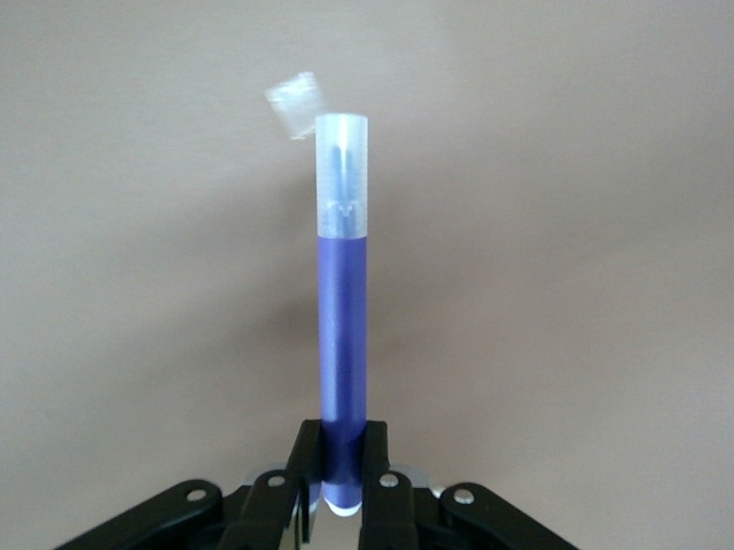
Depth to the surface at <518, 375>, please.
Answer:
32.3 centimeters
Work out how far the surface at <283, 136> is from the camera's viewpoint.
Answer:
25.5 centimeters
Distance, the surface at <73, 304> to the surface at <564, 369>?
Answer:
33.3 centimeters
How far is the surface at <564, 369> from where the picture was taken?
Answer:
32.8 centimeters
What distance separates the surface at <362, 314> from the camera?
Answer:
13.9 centimeters
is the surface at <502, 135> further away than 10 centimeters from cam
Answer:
Yes
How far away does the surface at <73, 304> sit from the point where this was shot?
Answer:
26.6 centimeters
